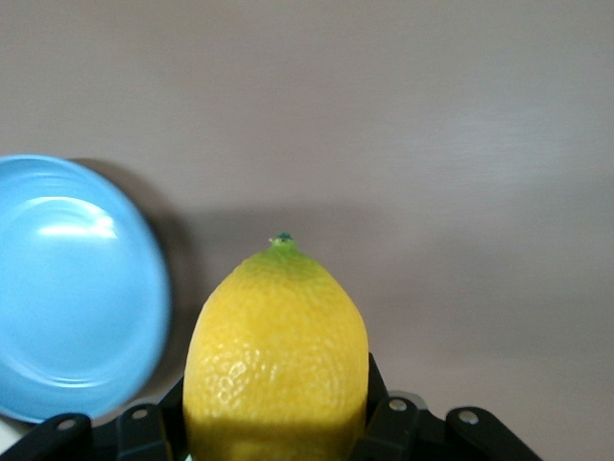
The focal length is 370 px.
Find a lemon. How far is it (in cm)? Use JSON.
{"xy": [275, 378], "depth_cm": 10.6}
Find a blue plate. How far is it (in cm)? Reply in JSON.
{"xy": [86, 283], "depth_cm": 27.3}
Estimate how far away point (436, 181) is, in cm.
24.0
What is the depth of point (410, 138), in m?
0.24
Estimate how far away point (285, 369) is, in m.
0.11
